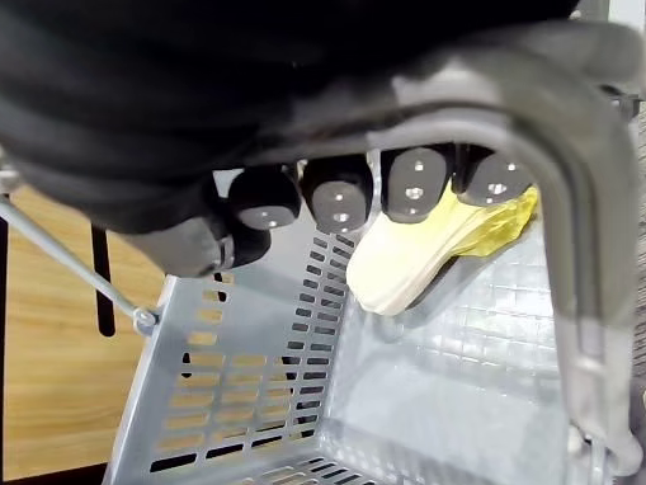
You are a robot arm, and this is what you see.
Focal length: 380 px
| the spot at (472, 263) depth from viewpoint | 31.5 cm |
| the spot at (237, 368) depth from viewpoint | 29.5 cm |
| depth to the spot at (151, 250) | 9.0 cm |
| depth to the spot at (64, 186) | 6.3 cm |
